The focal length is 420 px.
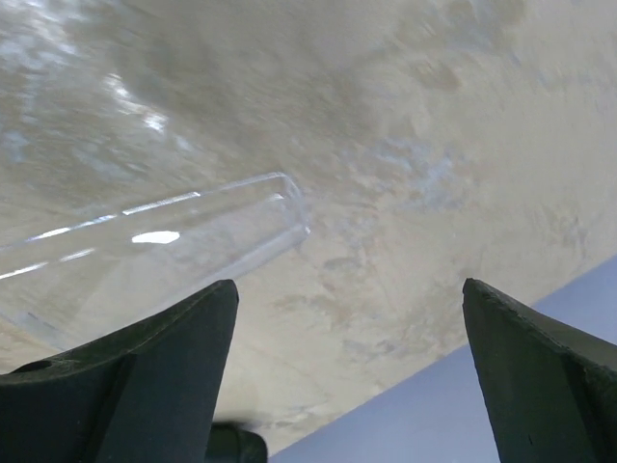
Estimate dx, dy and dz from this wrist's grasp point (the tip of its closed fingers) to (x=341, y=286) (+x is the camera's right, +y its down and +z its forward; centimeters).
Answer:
(0.8, 0.8, 12.4)

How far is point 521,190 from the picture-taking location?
248mm

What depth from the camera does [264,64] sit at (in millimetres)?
161

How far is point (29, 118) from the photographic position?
15.6cm

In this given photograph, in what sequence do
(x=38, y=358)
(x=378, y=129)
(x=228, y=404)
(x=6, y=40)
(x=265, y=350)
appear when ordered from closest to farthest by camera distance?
(x=6, y=40), (x=378, y=129), (x=38, y=358), (x=265, y=350), (x=228, y=404)

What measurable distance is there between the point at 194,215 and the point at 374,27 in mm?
114

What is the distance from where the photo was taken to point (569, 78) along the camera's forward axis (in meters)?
0.198

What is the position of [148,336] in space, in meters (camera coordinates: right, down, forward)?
(-0.034, 0.023, 0.094)

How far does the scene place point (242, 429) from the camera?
367mm

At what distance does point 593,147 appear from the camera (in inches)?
9.34

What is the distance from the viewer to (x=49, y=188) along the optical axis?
177 mm

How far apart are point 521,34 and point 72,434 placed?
0.674 feet

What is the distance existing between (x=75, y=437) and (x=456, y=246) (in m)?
0.248

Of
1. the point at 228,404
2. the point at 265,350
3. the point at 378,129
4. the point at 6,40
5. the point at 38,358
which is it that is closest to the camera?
the point at 6,40

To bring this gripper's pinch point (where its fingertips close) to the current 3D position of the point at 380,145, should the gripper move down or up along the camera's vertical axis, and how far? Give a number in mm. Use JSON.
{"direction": "up", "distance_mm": 70}

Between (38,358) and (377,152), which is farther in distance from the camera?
(38,358)

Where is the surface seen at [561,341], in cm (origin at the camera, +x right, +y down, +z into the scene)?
(5.4, 2.3, 8.3)

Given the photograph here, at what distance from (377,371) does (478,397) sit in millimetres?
101

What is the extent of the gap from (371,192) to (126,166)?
115mm

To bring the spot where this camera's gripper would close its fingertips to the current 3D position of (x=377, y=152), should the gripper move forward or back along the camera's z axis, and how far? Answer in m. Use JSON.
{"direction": "forward", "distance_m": 0.055}

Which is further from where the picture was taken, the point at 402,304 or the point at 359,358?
the point at 359,358

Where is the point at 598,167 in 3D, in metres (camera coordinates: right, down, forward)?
(0.188, -0.042, 0.253)

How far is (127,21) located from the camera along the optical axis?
0.466 feet

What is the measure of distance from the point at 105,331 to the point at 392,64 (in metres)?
0.206

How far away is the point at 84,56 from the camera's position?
0.480ft

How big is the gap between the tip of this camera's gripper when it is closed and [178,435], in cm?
6.7

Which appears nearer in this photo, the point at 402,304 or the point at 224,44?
the point at 224,44
